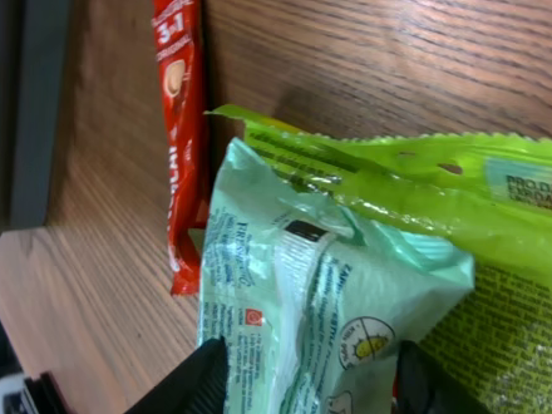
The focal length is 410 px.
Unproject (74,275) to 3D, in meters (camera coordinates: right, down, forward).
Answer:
(-0.156, 0.053, 0.330)

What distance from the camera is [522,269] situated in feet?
0.298

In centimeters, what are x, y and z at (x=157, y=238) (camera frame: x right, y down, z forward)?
(-6.6, 1.8, 23.6)

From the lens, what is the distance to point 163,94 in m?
0.200

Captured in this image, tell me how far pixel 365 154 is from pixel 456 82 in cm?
3.6

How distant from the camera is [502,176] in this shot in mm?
85

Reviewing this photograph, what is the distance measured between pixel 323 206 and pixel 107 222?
21.7cm

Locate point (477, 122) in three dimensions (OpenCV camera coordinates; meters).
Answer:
(0.057, -0.024, 0.109)

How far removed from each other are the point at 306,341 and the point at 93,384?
297 millimetres

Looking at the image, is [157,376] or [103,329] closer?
[157,376]

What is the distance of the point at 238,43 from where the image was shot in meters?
0.175

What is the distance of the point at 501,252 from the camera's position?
0.304ft

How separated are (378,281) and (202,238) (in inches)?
4.38

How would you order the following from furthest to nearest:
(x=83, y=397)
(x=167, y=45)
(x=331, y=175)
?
(x=83, y=397) > (x=167, y=45) > (x=331, y=175)

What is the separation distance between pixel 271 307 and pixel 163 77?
0.142 m

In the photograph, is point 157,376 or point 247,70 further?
point 157,376

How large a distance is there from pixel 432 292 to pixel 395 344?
14 millimetres

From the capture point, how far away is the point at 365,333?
84 millimetres

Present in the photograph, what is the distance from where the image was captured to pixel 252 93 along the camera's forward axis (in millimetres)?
172

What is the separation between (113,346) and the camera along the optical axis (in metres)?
0.291

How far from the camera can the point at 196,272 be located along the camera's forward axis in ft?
0.573

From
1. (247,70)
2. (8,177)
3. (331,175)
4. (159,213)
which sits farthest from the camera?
(8,177)
